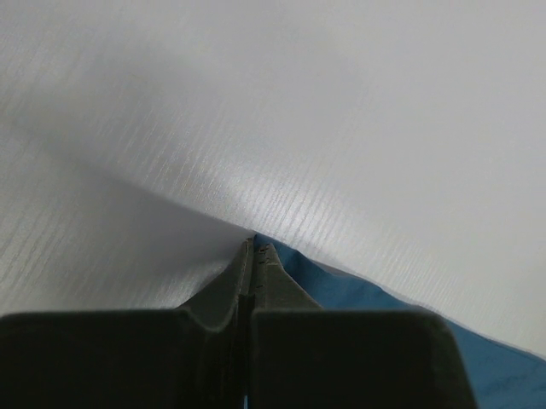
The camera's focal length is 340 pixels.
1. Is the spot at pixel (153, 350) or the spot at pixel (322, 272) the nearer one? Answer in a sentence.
Of the spot at pixel (153, 350) and the spot at pixel (322, 272), the shallower in depth is the spot at pixel (153, 350).
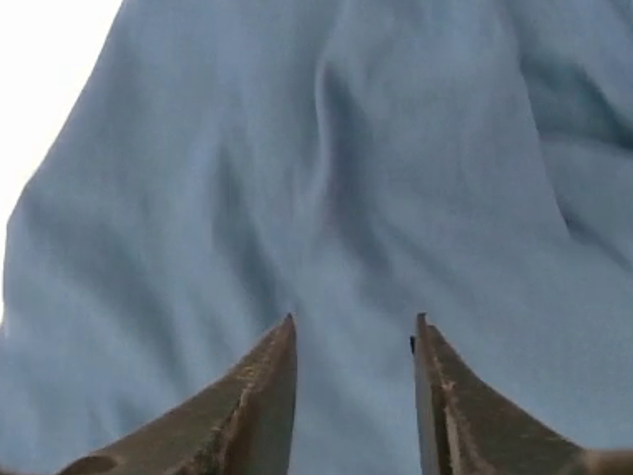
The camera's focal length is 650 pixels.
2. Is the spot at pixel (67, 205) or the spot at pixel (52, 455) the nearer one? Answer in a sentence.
Of the spot at pixel (67, 205) and the spot at pixel (52, 455), the shallower in depth is the spot at pixel (67, 205).
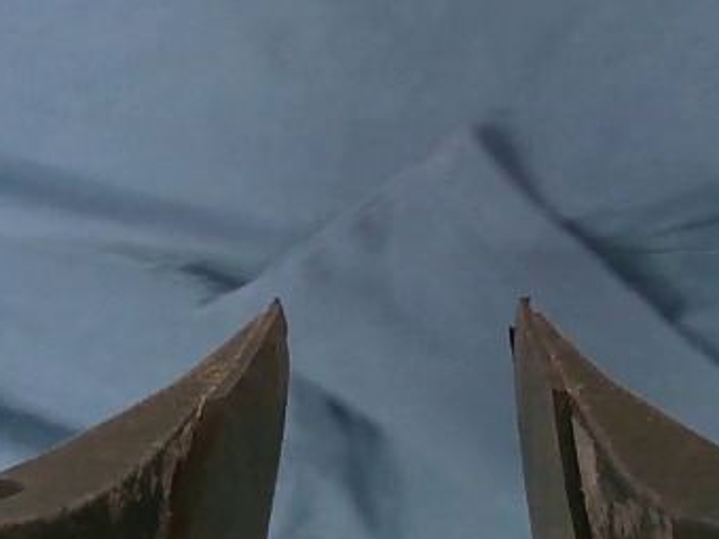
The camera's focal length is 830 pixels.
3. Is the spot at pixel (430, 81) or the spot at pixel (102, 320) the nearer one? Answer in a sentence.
Of the spot at pixel (430, 81) and the spot at pixel (102, 320), the shallower in depth is the spot at pixel (430, 81).
